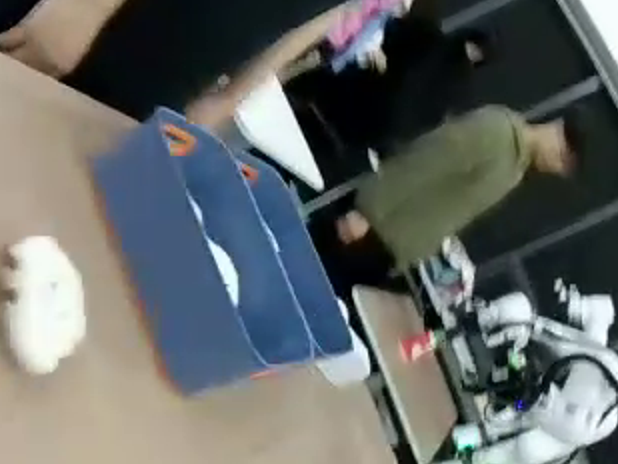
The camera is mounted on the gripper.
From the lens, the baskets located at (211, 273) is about 0.6 m away.
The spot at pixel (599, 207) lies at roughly 4.5 m from the camera.
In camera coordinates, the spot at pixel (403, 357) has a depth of 2.6 m.
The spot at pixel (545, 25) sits 4.7 m from the camera.
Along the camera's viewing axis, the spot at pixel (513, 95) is 4.7 m out.
